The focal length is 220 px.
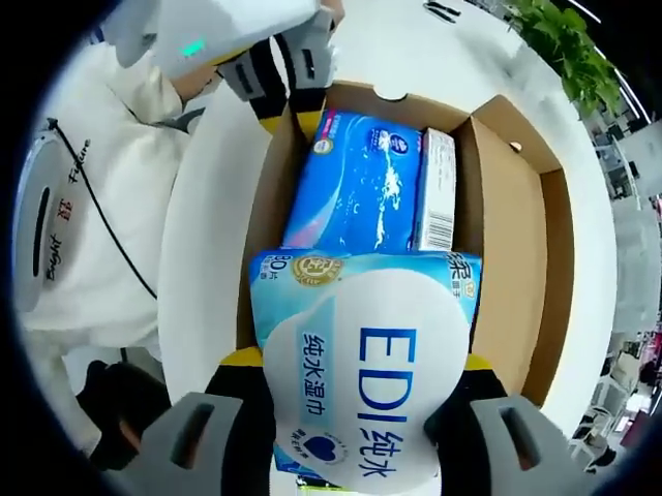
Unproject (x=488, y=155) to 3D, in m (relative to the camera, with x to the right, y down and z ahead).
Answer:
(0.120, -0.082, 0.145)

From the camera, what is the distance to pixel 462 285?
0.072m

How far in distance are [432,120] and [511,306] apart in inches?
7.01

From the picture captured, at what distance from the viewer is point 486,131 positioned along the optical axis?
0.150 metres

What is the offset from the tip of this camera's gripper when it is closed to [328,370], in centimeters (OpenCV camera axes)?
(-1.8, -1.6, -6.2)

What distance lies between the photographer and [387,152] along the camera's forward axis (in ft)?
0.539

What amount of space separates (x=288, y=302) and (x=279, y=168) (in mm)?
116

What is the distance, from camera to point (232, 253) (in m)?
0.203

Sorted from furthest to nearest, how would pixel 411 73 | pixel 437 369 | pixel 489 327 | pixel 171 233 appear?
pixel 411 73 > pixel 171 233 > pixel 489 327 > pixel 437 369

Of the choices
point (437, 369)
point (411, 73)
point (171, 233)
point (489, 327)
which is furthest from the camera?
point (411, 73)

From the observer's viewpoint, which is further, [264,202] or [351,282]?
[264,202]

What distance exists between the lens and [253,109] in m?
0.133

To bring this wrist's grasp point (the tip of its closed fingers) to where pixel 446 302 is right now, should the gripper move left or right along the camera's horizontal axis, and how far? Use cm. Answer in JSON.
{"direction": "right", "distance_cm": 2.0}

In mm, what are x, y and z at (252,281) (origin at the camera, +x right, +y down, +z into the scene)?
(-39, 12, 83)

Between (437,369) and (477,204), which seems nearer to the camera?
(437,369)

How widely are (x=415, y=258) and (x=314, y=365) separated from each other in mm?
51

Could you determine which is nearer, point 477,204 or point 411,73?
point 477,204

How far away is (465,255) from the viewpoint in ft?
0.259

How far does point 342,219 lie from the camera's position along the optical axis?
15.5 centimetres

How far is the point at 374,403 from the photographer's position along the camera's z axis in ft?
0.200

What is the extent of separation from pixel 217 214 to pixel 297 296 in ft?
0.620

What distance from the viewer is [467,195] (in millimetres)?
151

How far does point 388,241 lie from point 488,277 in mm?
79

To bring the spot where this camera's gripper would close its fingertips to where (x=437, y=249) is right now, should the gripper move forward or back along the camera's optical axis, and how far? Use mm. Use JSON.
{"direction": "forward", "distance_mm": 25}

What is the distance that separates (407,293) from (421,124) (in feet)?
0.569

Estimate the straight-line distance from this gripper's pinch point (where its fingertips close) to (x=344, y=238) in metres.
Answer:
0.072

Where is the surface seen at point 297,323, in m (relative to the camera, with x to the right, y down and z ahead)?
(-0.017, 0.025, 0.070)
